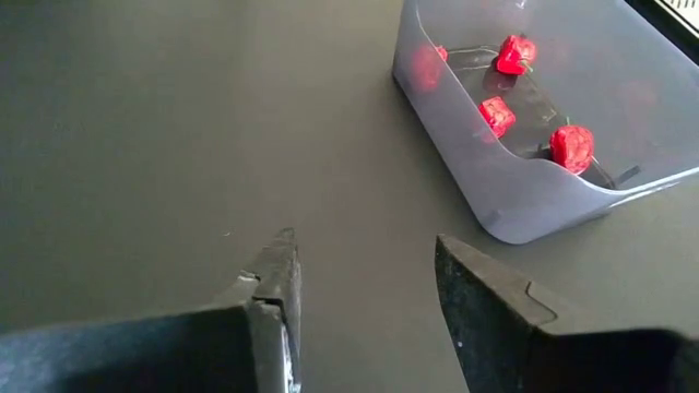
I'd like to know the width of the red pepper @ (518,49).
Close to 2.8 cm.
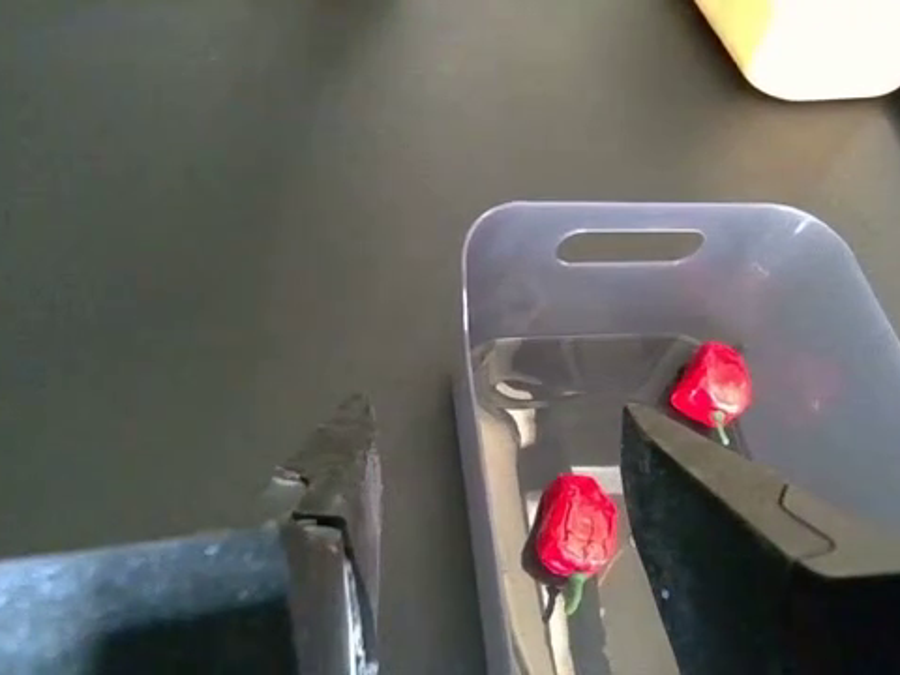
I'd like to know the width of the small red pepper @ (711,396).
Close to 2.9 cm.
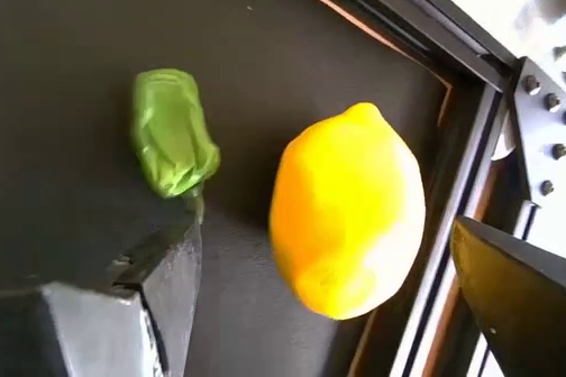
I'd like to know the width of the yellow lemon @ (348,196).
Close to 5.7 cm.
